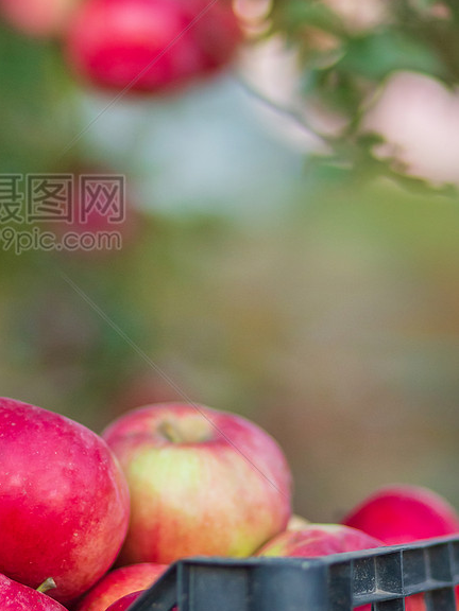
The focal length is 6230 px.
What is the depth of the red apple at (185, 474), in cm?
203.7
